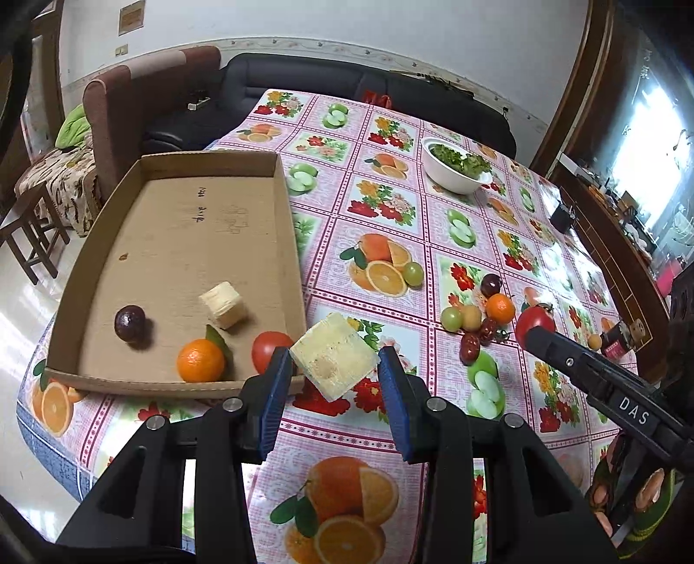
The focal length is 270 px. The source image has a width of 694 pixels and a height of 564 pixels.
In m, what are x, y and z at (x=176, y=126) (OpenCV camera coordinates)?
(-0.782, -0.784, 0.983)

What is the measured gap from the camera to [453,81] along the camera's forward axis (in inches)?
47.40

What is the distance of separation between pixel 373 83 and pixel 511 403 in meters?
1.541

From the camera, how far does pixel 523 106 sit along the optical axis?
1.175m

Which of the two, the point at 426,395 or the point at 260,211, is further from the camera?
the point at 260,211

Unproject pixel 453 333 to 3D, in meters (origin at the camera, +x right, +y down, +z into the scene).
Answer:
(0.120, 0.049, 0.247)

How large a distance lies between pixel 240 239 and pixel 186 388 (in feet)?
0.542

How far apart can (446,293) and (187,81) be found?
5.474ft

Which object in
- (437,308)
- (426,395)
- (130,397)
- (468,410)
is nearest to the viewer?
(426,395)

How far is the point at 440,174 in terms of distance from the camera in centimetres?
40.2

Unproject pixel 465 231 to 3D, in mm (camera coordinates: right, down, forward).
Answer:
(198, -81, 364)

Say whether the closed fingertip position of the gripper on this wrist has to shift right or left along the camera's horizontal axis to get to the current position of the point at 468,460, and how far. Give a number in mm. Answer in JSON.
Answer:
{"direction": "right", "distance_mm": 35}

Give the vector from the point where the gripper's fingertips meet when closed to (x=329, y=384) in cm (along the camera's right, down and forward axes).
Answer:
(-0.2, 0.5, -2.8)

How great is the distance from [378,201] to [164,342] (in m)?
0.314

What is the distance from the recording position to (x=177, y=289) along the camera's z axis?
0.683 ft

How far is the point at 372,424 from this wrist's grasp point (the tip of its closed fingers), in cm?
8.9

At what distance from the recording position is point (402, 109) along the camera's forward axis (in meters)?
1.201

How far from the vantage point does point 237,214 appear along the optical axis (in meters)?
0.283

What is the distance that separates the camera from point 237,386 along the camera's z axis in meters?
0.142

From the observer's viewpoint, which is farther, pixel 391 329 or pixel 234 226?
pixel 234 226

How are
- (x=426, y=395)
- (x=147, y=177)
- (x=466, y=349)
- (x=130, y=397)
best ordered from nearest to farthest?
(x=426, y=395), (x=130, y=397), (x=466, y=349), (x=147, y=177)

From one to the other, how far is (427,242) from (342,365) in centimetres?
26.6

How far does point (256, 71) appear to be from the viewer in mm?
1131

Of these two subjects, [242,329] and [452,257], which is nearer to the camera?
[242,329]

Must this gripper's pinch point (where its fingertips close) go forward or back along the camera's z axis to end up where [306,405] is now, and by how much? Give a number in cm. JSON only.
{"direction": "forward", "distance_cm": 5.0}

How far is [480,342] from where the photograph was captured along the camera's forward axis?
24.4 centimetres
